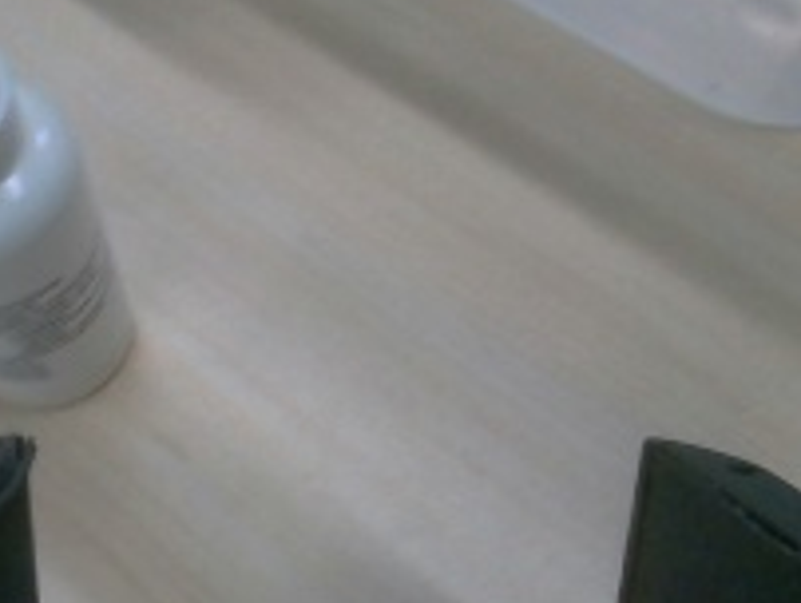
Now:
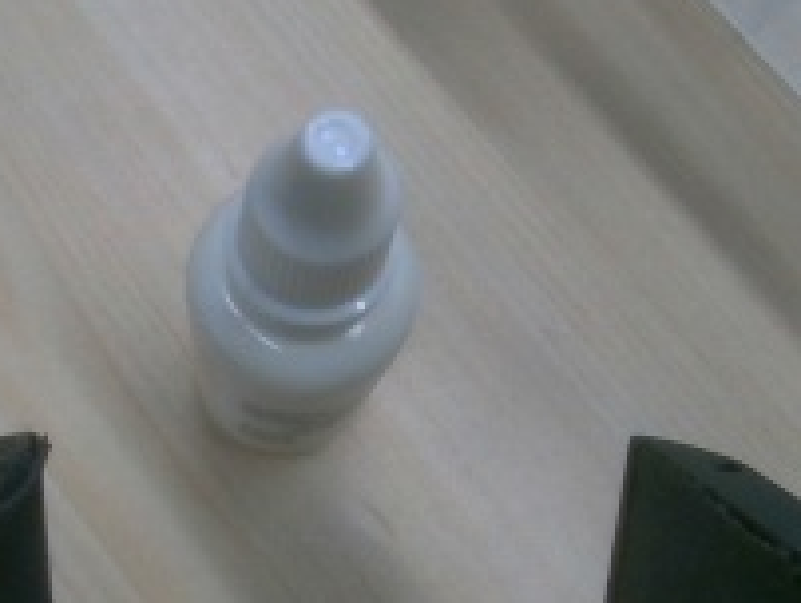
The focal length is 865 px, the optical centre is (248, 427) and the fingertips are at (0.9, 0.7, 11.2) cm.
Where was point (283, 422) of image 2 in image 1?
[4, 333]
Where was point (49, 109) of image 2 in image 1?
out of view
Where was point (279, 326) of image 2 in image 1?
out of view
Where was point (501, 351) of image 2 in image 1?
[264, 265]
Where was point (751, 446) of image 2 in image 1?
[533, 296]
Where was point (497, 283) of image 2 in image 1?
[248, 207]
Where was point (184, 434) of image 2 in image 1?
out of view
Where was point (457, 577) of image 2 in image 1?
[259, 483]
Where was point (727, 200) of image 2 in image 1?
[453, 89]
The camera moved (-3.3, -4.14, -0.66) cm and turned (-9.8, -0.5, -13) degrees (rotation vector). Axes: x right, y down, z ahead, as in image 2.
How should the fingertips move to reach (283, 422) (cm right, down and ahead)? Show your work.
Match in image 1: (4, 333)
Lens distortion: small
Without the rotation = (4, 333) rotated by (9.8, 0.5, 13) degrees = (48, 126)
Shift in y = 126 − 422 = -296 px
Pixels from centre = 126 − 427 = -301 px
Depth = (focal length × move down − pixels from centre × move ahead) ÷ shift = (865 × (-4.14) − (-301) × (-0.66)) ÷ (-296) = (-3581.1 − 198.66) ÷ (-296) = -3779.76 ÷ (-296) = 12.8 cm
Right of the camera = (x − centre x) × depth ÷ focal length = (283 − 248) × 12.8 ÷ 865 = 0.5 cm
Down from the camera = (y − centre y) × depth ÷ focal length = (422 − 427) × 12.8 ÷ 865 = -0.1 cm
From the fingertips = (right, down, depth) − fingertips = (0.5, -0.1, 12.8) − (0.9, 0.7, 11.2) = (-0.4, -0.8, 1.6) cm
Between the fingers? no
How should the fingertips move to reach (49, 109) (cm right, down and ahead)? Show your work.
Match in image 1: out of view, so can't triangulate
Depth by eye ≈ 16.9 cm
Right of the camera = (x − centre x) × depth ÷ focal length = (49 − 248) × 16.9 ÷ 865 = -3.9 cm
Down from the camera = (y − centre y) × depth ÷ focal length = (109 − 427) × 16.9 ÷ 865 = -6.2 cm
From the fingertips = (right, down, depth) − fingertips = (-3.9, -6.2, 16.9) − (0.9, 0.7, 11.2) = (-4.8, -6.9, 5.7) cm
Between the fingers? no
